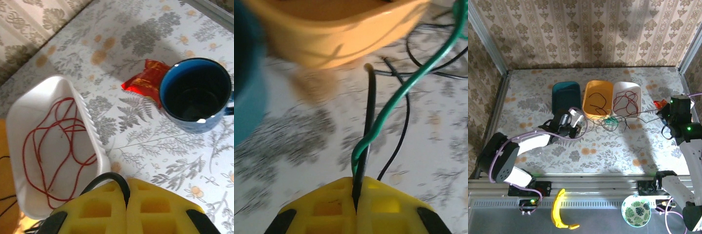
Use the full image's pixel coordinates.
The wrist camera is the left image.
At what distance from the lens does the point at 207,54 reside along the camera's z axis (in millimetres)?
331

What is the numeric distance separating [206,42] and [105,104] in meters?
0.224

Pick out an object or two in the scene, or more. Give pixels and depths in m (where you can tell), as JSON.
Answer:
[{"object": "black strand", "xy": [117, 179]}, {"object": "blue mug", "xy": [195, 93], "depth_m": 0.309}, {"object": "white tray", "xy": [15, 117], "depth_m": 0.403}]

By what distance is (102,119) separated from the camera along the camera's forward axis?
381 millimetres

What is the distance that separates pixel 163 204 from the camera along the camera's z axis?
7.1cm

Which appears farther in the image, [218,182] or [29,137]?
[29,137]

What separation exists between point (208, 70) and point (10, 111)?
1.227 ft

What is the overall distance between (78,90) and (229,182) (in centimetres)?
33.5

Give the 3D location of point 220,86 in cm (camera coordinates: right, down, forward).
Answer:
(14.2, -4.2, 25.4)

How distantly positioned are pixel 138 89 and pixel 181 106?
0.080 metres

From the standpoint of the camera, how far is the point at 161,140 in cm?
32.0

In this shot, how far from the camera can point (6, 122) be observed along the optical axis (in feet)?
1.272

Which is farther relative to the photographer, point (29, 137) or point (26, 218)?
point (29, 137)

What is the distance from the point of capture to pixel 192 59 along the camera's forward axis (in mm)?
249

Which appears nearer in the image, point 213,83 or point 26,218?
point 213,83

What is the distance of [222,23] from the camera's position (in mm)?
342

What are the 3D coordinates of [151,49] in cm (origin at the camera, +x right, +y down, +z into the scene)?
(7.1, -13.7, 38.4)

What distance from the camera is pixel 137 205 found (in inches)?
2.63
